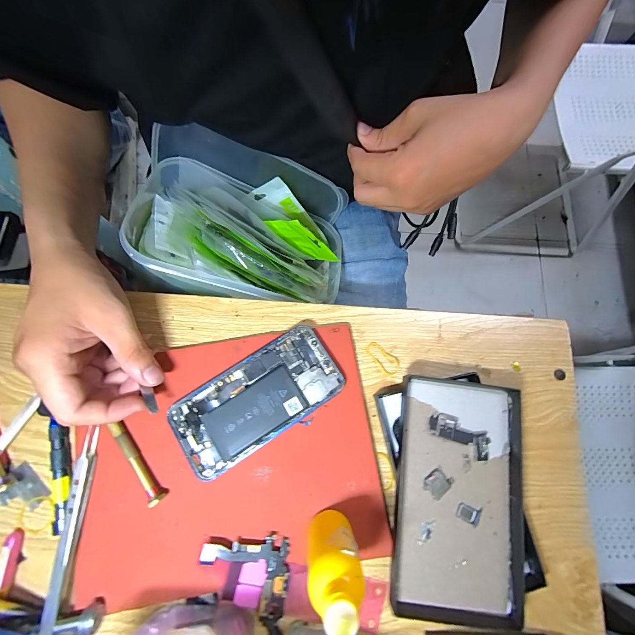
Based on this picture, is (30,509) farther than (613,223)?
No

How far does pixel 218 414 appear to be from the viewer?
9.82 inches

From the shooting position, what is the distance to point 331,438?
9.98 inches

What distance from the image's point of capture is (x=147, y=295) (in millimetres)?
280

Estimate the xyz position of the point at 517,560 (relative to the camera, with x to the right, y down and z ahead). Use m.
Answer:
(0.155, 0.187, 0.223)

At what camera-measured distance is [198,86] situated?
205mm

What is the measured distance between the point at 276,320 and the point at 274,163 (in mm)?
233

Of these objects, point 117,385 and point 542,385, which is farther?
point 542,385

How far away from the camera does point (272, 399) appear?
253 millimetres

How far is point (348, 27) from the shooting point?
18.6 cm

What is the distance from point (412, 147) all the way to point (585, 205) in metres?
1.481

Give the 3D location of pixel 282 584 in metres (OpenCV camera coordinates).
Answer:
(-0.027, 0.209, 0.227)

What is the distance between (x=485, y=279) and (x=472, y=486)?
1.013 m

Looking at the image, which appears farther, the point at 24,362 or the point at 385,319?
the point at 385,319

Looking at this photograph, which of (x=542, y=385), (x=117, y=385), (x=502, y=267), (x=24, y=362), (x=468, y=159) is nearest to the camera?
(x=24, y=362)

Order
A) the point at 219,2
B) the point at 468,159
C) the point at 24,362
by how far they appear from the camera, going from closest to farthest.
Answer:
1. the point at 219,2
2. the point at 24,362
3. the point at 468,159

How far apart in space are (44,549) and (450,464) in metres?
0.347

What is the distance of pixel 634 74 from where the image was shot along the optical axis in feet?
2.589

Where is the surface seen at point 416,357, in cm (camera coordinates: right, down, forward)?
(9.5, 3.9, 27.7)

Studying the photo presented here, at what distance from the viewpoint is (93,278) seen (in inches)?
8.50

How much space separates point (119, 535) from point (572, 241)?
152.8 centimetres

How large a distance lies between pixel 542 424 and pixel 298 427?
0.224 metres

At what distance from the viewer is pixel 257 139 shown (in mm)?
290
